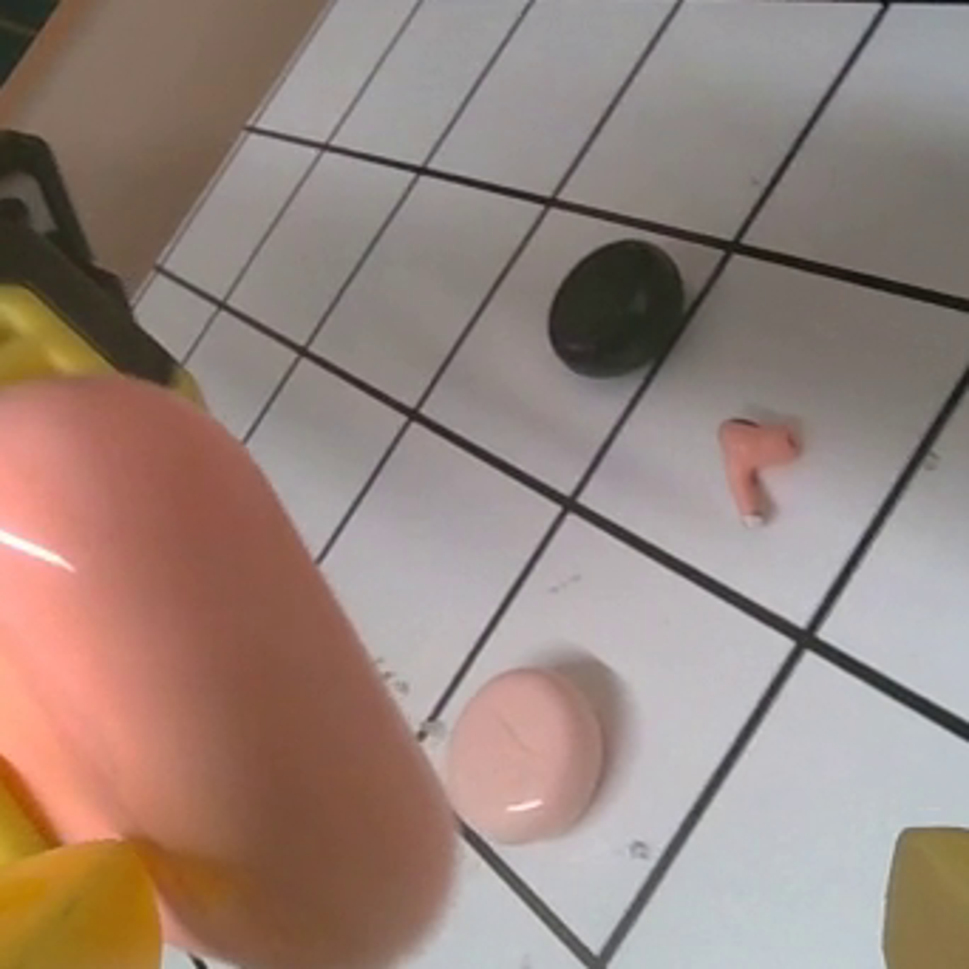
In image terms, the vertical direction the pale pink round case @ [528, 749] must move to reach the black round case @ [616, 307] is up.
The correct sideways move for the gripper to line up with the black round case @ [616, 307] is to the right.
